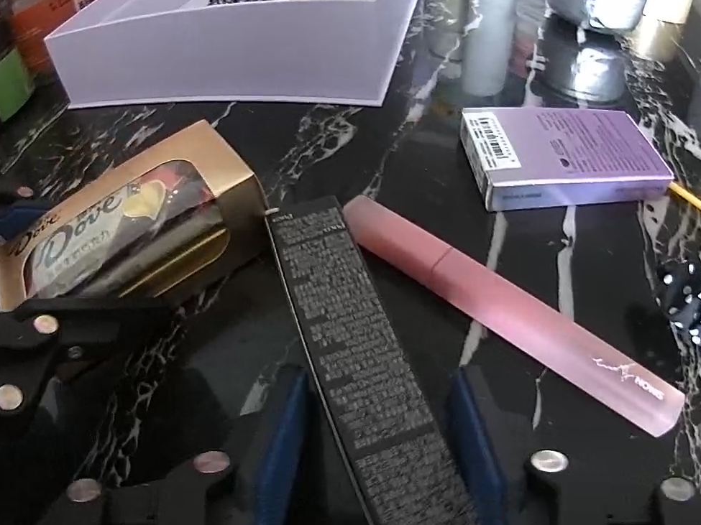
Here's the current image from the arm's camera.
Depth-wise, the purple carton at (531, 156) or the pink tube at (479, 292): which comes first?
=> pink tube
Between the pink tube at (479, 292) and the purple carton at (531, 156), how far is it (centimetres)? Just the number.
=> 6.7
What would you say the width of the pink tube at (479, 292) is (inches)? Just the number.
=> 0.6
